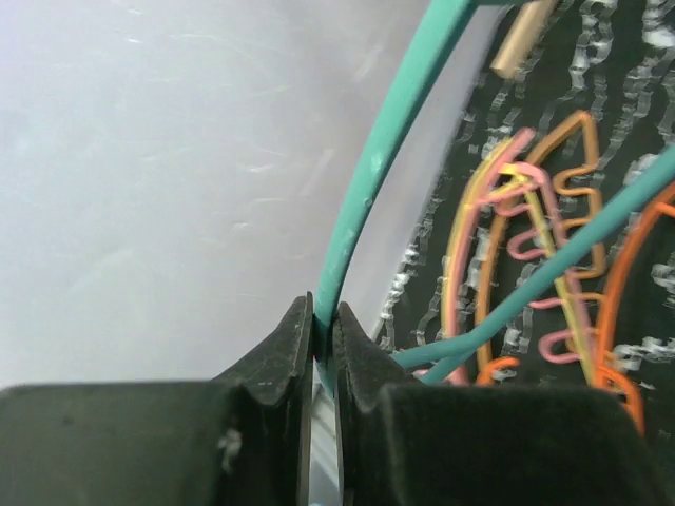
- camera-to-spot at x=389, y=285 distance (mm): 527
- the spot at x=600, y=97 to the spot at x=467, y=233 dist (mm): 168
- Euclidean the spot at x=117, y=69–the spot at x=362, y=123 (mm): 243
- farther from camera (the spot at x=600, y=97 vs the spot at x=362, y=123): spot at x=362, y=123
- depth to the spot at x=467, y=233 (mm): 420
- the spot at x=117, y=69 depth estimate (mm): 316
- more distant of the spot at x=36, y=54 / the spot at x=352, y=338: spot at x=36, y=54
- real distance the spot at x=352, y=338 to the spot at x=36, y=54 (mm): 326
